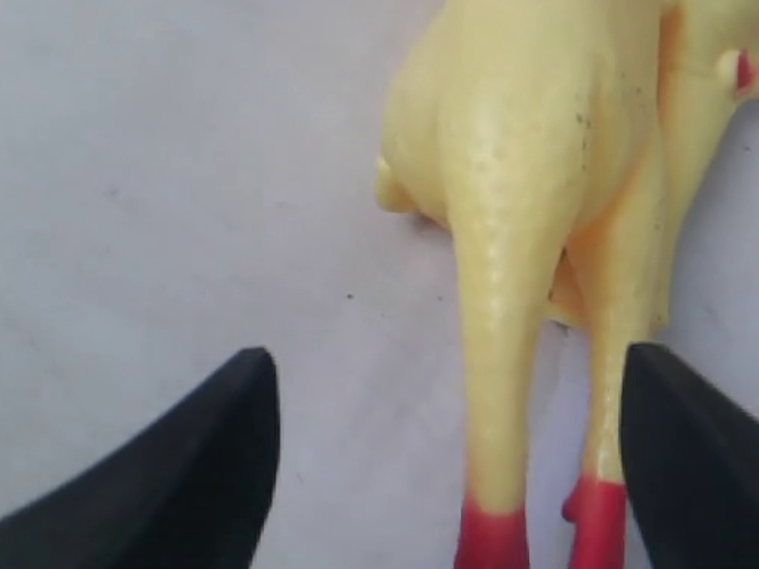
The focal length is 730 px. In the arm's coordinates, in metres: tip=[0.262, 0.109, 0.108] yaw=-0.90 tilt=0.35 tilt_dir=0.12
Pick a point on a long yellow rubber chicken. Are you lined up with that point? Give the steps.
Long yellow rubber chicken: pixel (531, 138)
Spot straight below the gripper: (373, 273)
Gap right in the picture ≈ 0.026 m
Gap up in the picture ≈ 0.044 m
Picture right, in the arm's axes = (cos(yaw), sin(yaw)) = (cos(-0.90), sin(-0.90)) = (0.622, -0.783)
Picture up, in the arm's axes = (-sin(yaw), cos(yaw)) = (0.783, 0.622)
Move = gap right · picture right + gap up · picture up = 0.026 · (0.622, -0.783) + 0.044 · (0.783, 0.622) = (0.051, 0.007) m
Target = tip + move = (0.262, 0.109) + (0.051, 0.007) = (0.313, 0.116) m
Length of the move = √(0.051² + 0.007²) = 0.051 m
Lined up (within 0.02 m)? 0.051 ≥ 0.02, so no
